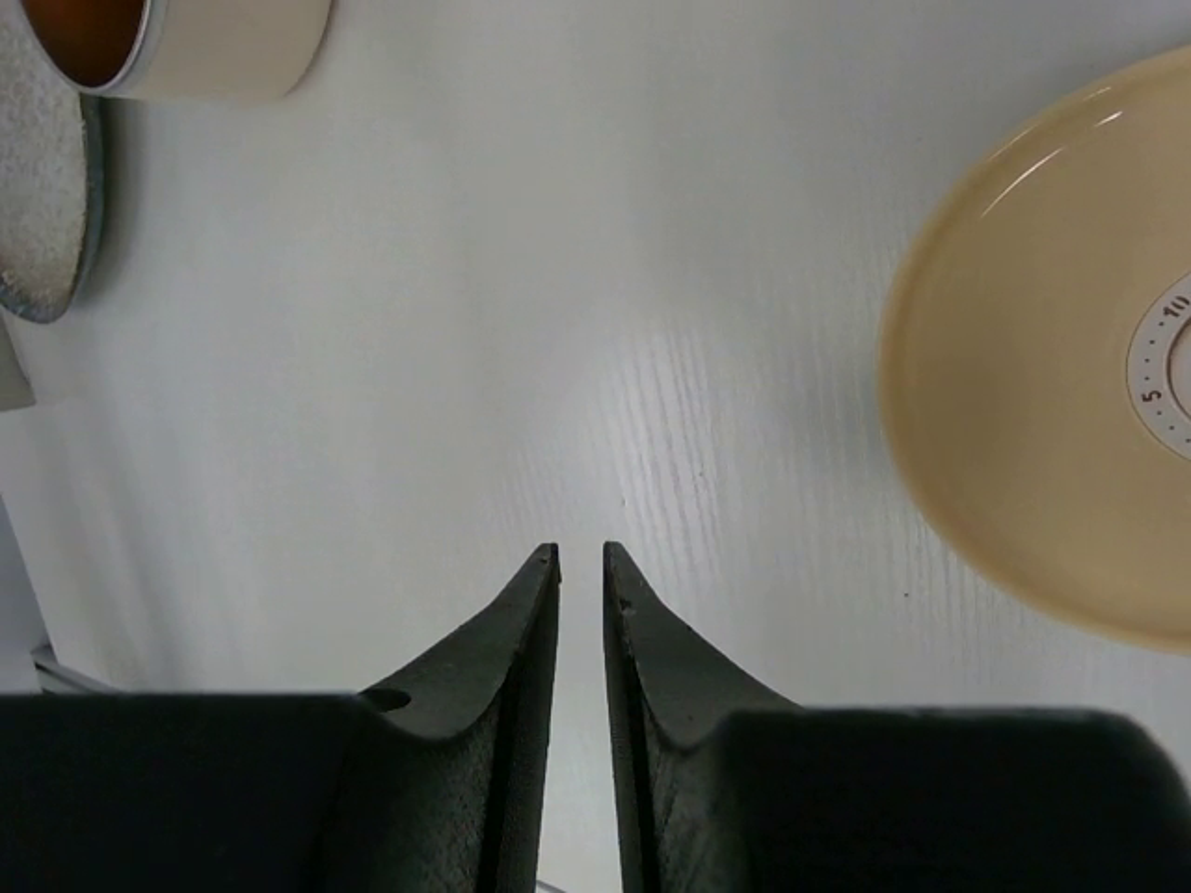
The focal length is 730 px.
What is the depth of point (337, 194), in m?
0.281
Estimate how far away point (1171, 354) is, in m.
0.138
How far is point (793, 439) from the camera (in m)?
0.197
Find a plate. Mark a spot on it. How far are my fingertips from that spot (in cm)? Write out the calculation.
Where the fingertips would meet: pixel (577, 551), depth ≈ 14.9 cm
Plate: pixel (1035, 339), depth ≈ 15.1 cm
Ahead = object depth - fingertip depth = 15.1 - 14.9 = 0.2 cm
Right of the fingertips ≈ 9.5 cm
Down from the fingertips ≈ -4.4 cm
Total distance = sqrt(ahead^2 + right^2 + down^2) = sqrt(0.2^2 + 9.5^2 + (-4.4)^2) = 10.5 cm
